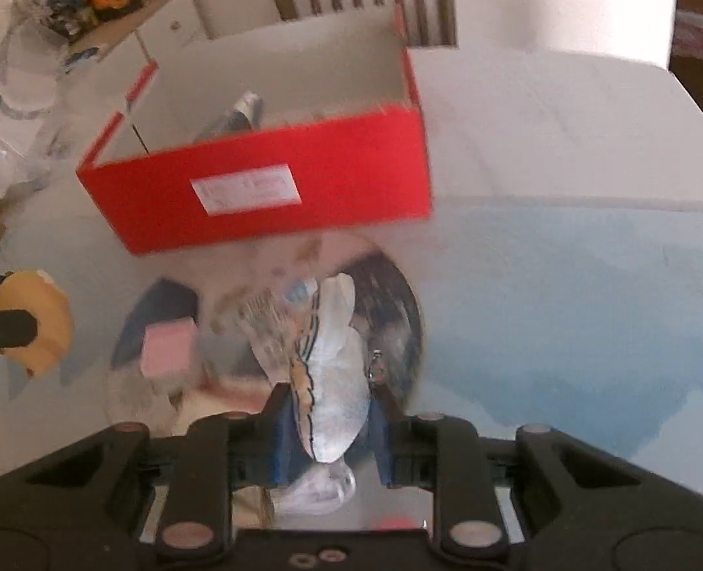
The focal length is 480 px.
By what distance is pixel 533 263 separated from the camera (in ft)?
1.124

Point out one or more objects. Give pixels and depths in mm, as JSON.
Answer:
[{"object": "glossy table", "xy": [607, 292], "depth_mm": 314}, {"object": "open red box", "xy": [266, 187], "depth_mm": 364}, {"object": "pink cube", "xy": [168, 351], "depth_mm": 346}]

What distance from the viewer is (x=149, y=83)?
0.466 metres

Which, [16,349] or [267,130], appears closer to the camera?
[16,349]

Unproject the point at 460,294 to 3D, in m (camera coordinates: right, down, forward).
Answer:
(0.077, 0.006, 0.339)

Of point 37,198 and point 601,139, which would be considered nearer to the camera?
point 601,139

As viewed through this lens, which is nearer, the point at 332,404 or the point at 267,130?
the point at 332,404

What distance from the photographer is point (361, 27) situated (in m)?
0.453

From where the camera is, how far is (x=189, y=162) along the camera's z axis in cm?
34.0

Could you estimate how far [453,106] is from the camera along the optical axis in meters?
0.484

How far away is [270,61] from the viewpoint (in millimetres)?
485

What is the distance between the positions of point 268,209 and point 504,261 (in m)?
0.187

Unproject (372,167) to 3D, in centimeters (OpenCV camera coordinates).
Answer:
(1.5, -8.5, 34.5)

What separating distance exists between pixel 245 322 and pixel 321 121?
155 mm

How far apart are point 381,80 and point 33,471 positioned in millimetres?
510

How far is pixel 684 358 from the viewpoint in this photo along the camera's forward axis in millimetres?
269

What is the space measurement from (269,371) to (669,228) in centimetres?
33.0

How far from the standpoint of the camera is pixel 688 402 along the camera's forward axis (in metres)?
0.251
